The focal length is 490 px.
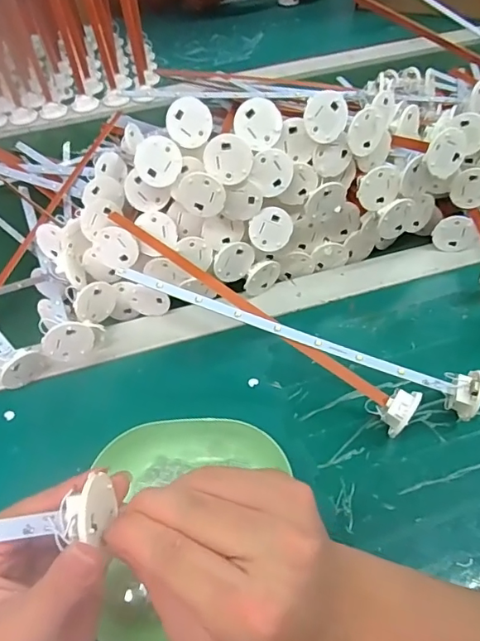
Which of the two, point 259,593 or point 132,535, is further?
point 132,535

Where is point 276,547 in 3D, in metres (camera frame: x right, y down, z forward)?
(0.014, 0.087, 0.189)

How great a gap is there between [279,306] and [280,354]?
0.06 meters

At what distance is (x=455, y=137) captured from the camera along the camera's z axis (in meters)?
0.39

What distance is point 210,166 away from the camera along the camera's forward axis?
1.287ft

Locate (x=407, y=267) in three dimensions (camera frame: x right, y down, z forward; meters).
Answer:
(0.162, -0.052, 0.478)

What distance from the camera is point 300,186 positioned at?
0.43 m

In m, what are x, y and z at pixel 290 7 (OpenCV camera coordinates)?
(0.091, -0.572, 0.901)

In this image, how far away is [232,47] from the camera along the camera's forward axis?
79.8 cm

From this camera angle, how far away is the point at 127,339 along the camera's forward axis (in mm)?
442

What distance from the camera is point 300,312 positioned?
17.82 inches

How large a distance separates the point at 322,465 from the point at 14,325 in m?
0.32

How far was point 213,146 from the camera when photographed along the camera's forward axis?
0.38 meters

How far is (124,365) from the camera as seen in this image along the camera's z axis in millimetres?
429

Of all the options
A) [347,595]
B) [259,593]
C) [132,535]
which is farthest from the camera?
[347,595]

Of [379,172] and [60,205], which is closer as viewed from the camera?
[379,172]

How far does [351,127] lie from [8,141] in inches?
19.57

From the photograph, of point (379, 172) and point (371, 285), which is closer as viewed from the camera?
point (379, 172)

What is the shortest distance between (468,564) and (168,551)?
0.23 metres

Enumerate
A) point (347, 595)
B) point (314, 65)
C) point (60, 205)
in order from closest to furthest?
point (347, 595), point (60, 205), point (314, 65)

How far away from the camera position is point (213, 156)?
38.8cm

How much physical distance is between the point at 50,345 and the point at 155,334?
0.09m

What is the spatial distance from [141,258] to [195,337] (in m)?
0.09
